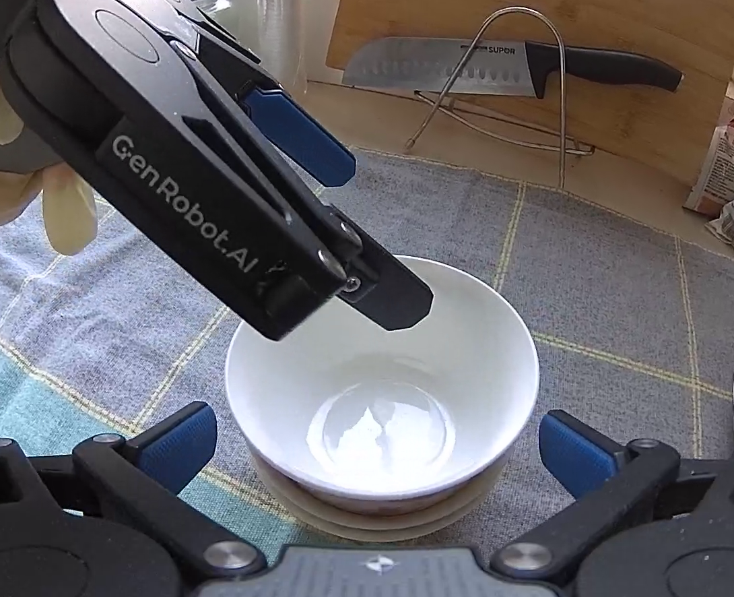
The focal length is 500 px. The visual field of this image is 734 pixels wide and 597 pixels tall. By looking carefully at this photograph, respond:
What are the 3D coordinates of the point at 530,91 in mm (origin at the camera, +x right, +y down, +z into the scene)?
(136, -172, 378)

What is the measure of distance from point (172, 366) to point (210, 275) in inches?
8.28

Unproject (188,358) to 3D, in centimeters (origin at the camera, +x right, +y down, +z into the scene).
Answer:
(-10.3, 3.5, 27.8)

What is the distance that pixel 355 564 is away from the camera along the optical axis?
5.3 centimetres

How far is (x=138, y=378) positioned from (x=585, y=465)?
24.5cm

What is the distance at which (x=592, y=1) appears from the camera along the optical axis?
13.10 inches

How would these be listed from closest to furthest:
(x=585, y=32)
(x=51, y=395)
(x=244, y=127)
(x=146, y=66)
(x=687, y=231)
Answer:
(x=146, y=66), (x=244, y=127), (x=51, y=395), (x=585, y=32), (x=687, y=231)

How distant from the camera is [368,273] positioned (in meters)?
0.13

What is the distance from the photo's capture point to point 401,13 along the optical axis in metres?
0.40

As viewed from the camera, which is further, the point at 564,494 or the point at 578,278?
the point at 578,278

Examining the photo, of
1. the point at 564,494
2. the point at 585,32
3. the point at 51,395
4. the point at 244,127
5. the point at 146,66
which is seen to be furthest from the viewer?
the point at 585,32

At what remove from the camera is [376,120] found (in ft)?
1.58

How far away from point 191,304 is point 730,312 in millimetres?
401

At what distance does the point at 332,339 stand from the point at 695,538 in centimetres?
16.0

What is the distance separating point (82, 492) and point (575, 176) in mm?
459

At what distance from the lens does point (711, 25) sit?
0.30 metres

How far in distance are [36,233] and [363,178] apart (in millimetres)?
277

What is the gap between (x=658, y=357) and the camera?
0.29 meters

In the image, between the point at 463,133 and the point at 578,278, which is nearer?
the point at 578,278

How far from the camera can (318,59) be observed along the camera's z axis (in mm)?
524

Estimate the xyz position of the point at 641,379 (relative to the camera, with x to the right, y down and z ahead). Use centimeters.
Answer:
(17.3, 5.1, 28.1)

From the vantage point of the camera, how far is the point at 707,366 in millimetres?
288
